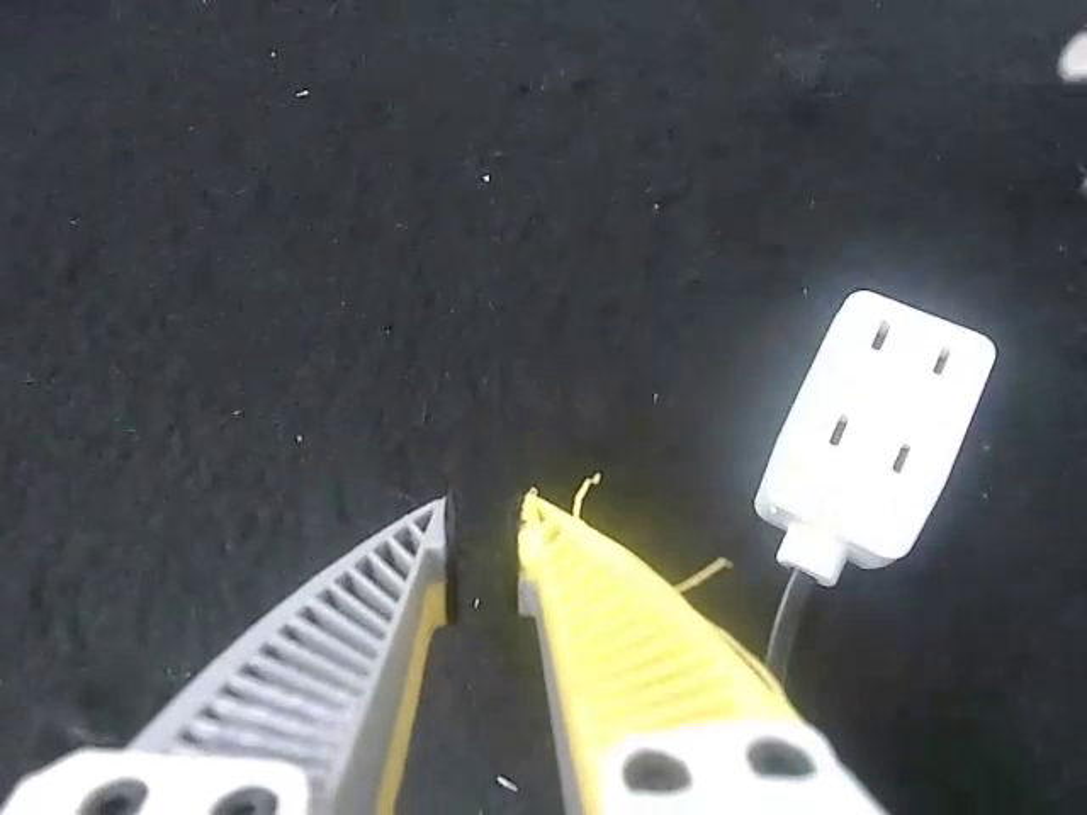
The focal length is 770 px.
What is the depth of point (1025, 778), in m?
0.140
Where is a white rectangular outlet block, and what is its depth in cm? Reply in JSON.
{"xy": [875, 433], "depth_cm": 14.9}
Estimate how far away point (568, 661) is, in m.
0.090
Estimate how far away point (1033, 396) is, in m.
0.170
